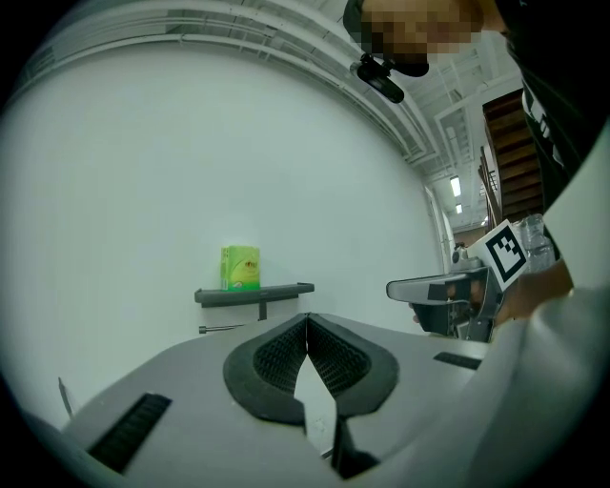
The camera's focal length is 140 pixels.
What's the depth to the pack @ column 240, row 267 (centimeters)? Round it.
29 centimeters.

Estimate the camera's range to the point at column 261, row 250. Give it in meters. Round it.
0.41 meters.

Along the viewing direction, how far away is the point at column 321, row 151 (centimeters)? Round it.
It's about 65 centimeters away.

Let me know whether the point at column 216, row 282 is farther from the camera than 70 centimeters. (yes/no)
no

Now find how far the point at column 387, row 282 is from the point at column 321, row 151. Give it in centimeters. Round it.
It's about 80 centimeters.

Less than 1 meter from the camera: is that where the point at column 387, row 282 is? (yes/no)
yes

